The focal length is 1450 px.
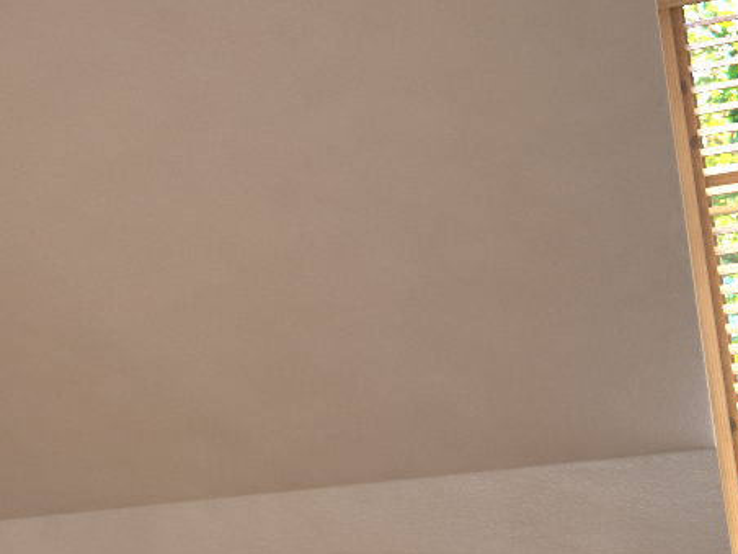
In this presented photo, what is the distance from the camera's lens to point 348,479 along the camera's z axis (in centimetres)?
326

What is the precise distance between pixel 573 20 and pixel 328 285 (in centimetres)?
75

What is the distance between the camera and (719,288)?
3.74 metres

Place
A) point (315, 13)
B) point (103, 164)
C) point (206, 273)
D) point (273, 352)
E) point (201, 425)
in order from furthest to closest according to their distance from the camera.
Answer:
point (201, 425) → point (273, 352) → point (206, 273) → point (103, 164) → point (315, 13)

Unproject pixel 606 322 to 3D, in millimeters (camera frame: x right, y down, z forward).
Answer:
(442, 87, 2782)

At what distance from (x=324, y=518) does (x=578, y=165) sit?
47.5 inches

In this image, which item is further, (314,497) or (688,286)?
(314,497)

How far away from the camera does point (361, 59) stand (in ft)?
7.40

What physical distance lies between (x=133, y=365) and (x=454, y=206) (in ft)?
2.62

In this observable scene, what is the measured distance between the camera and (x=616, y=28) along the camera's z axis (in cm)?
221

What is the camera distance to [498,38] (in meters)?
2.22

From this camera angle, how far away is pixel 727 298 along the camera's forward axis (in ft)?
12.3

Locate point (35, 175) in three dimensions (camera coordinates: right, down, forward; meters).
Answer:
(-0.58, -0.18, 2.47)

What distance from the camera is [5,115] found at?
2355 mm

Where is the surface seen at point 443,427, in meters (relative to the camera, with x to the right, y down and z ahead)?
(0.15, 0.32, 3.08)

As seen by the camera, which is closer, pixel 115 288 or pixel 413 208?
pixel 413 208

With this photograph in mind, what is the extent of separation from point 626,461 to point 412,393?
51 centimetres

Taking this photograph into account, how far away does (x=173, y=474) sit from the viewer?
3.26 meters

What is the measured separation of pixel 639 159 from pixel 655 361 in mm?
584

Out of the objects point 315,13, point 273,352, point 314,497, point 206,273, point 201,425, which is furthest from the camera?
point 314,497

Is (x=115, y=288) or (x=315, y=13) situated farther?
(x=115, y=288)

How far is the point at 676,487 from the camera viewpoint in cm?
314

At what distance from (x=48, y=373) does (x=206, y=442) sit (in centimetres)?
40
